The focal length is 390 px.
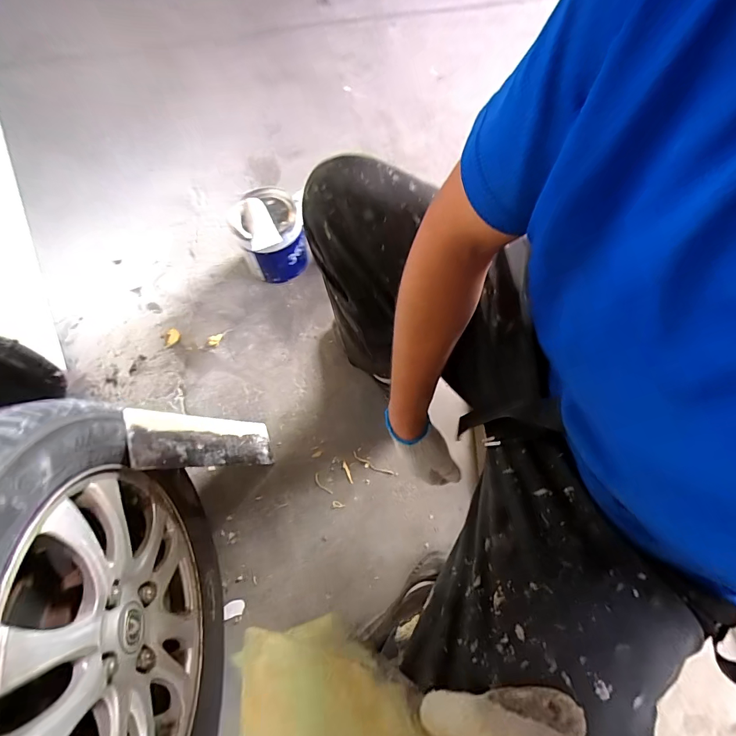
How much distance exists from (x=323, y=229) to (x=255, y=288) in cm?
55.0

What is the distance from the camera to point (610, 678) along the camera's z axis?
0.279 metres

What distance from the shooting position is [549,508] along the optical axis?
1.176 ft

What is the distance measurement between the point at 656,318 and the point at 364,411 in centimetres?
66.0

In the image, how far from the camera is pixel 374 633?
0.634 m

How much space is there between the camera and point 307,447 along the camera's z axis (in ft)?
2.638

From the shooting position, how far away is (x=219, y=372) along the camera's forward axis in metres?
0.872

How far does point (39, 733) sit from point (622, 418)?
52.0 centimetres

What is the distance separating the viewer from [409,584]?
646mm

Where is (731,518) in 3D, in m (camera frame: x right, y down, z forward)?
(0.192, 0.079, 0.206)

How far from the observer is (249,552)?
728 millimetres

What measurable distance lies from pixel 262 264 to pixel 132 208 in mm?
512

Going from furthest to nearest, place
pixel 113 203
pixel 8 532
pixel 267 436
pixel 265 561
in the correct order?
pixel 113 203, pixel 267 436, pixel 265 561, pixel 8 532

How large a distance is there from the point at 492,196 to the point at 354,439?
0.615 meters

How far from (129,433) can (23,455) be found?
174 millimetres

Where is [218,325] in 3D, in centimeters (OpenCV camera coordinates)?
(-35.5, -10.1, 92.1)

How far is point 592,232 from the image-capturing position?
228 millimetres

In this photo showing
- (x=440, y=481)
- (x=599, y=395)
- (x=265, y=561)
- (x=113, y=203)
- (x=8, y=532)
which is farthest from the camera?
(x=113, y=203)

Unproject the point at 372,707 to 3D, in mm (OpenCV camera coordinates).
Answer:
(3, 194, 222)

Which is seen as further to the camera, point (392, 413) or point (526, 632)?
point (392, 413)

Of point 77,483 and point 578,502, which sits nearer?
point 578,502

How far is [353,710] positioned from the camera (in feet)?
0.714

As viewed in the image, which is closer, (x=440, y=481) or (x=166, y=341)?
(x=440, y=481)
